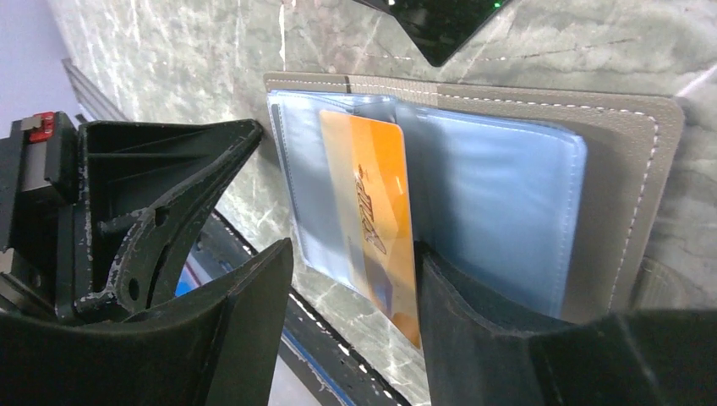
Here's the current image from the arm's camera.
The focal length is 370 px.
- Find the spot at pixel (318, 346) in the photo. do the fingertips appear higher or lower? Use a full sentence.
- The fingertips are higher in the photo.
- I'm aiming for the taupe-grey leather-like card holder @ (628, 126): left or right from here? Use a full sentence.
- Aligning the TCP with the taupe-grey leather-like card holder requires a shift to the right.
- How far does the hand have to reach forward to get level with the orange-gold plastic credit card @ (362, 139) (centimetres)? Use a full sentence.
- Only counting the approach direction, the orange-gold plastic credit card is forward of the fingertip plane by 1.8 centimeters.
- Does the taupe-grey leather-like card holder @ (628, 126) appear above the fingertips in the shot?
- Yes.
